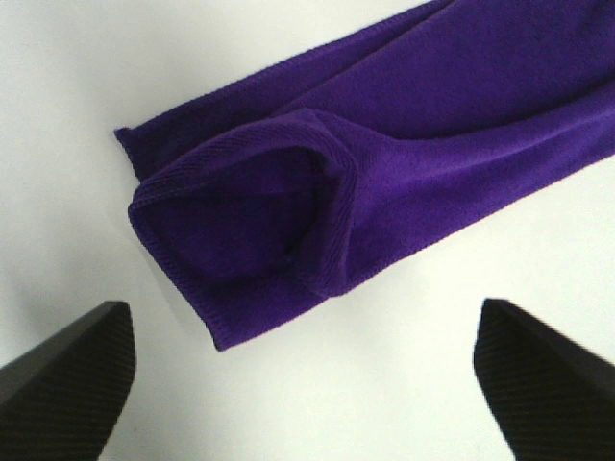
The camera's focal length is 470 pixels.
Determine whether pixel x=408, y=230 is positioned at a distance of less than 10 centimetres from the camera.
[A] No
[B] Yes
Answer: A
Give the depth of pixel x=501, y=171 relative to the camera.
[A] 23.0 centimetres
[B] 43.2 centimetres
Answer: A
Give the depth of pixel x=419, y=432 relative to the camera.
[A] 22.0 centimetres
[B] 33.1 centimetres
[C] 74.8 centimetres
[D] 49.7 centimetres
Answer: A
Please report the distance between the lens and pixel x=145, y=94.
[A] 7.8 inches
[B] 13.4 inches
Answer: A
